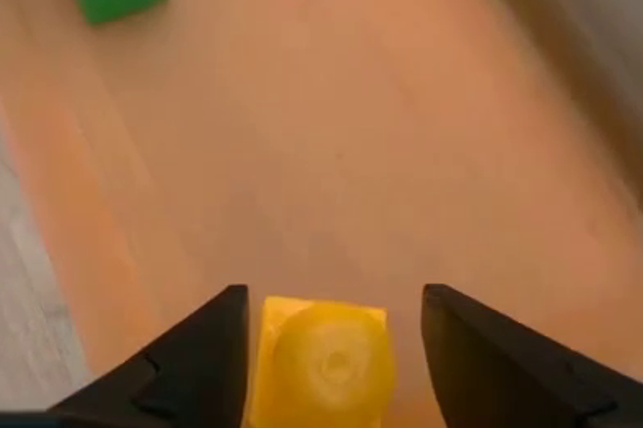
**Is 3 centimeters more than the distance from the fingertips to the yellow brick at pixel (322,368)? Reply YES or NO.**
YES.

